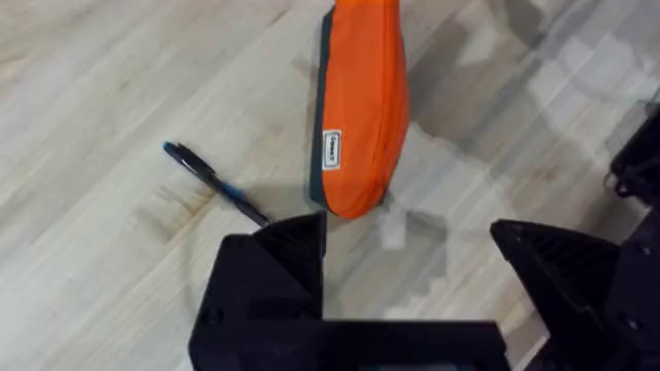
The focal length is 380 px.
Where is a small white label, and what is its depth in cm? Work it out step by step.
Location: (332, 147)
Edges: (331, 130), (331, 169)
Apparent size = 169 - 130 = 39 px
Real size ≈ 3.6 cm
Depth = focal length * real size / apparent size = 380 * 3.6 / 39 = 35.1 cm
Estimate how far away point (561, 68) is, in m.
0.42
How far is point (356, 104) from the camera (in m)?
0.32
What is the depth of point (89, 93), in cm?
37.2
